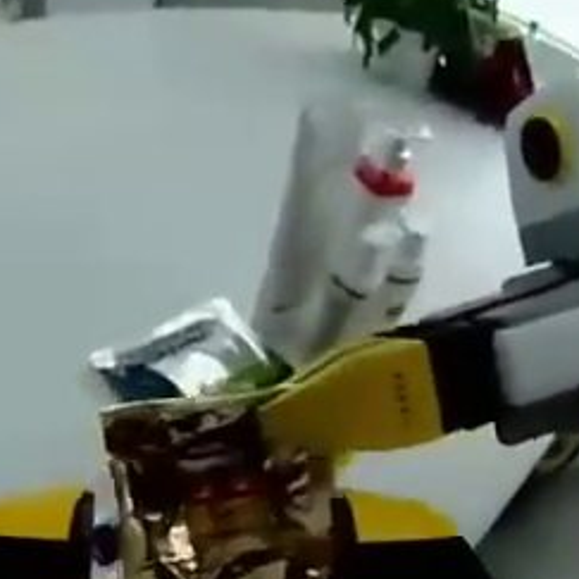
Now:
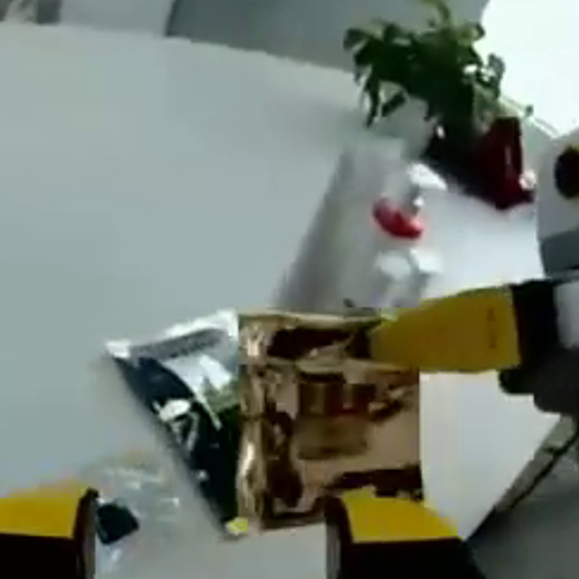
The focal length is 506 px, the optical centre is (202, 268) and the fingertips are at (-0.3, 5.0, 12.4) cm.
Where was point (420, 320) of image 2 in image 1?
[323, 388]
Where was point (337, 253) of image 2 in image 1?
[318, 225]
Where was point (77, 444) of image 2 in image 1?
[70, 455]
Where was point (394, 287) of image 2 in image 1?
[383, 255]
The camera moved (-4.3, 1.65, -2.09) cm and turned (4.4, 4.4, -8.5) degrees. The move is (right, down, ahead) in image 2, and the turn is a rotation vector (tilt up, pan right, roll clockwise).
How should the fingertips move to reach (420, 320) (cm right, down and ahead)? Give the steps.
In image 1: (323, 388)
Lens distortion: too large to triangulate
Depth ~ 14.2 cm
Right of the camera ~ 6.6 cm
Down from the camera ~ 1.6 cm
From the fingertips = (right, down, depth) - fingertips = (6.6, 1.6, 14.2) - (-0.3, 5.0, 12.4) = (6.9, -3.4, 1.8) cm
Between the fingers? no
